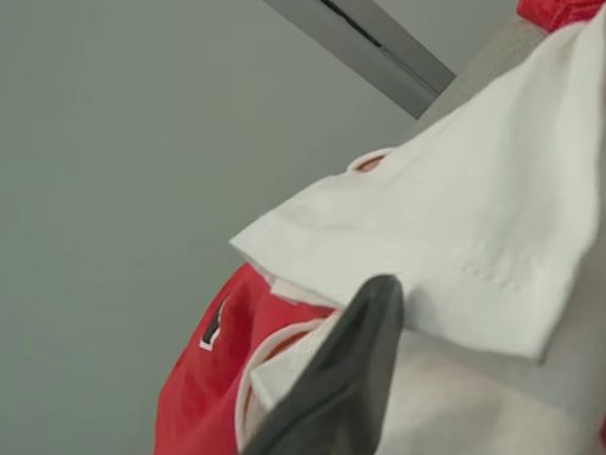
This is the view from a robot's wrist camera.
estimated depth of pixel 54,433: 87.5 cm
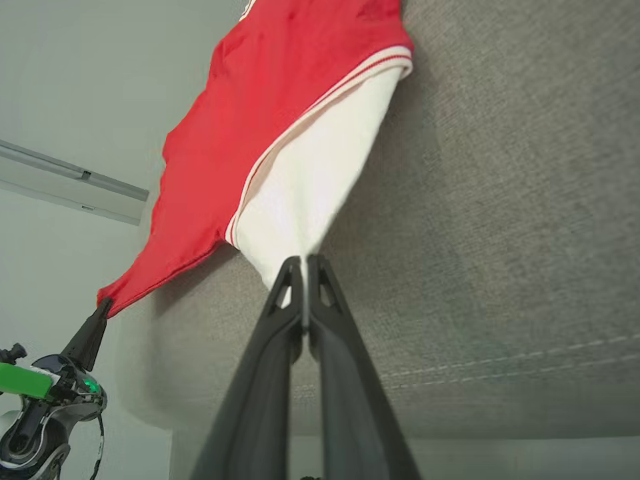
estimated depth of pixel 412,211: 15.0 cm
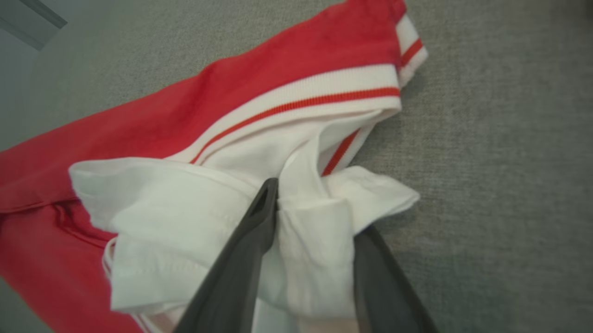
estimated depth of pixel 437,73: 9.1 cm
